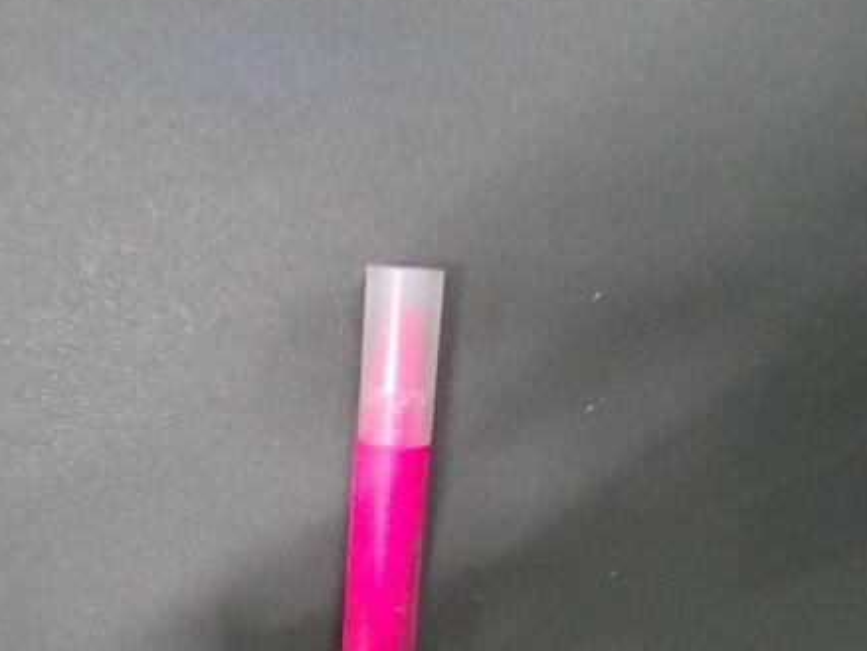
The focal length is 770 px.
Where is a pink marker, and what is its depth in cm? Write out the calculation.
Position in the image: (388, 632)
Opposite edges: (347, 566), (420, 571)
Apparent size = sqrt((420 - 347)^2 + (571 - 566)^2) = 73 px
Actual size ≈ 1.5 cm
Distance = focal length * actual size / apparent size = 770 * 1.5 / 73 = 15.8 cm
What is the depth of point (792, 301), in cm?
16.4
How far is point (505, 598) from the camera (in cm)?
17.4
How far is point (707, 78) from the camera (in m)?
0.156
